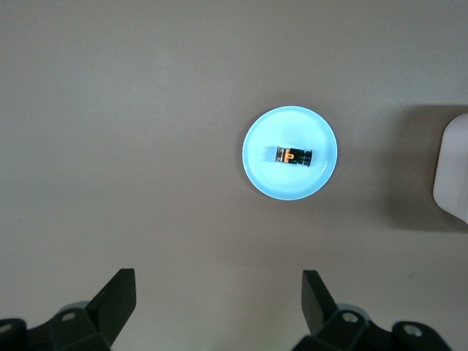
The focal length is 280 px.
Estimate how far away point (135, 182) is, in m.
0.601
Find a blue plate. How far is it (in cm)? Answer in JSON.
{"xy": [295, 127], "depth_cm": 56.2}
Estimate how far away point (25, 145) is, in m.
0.596
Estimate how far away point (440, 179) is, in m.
0.543
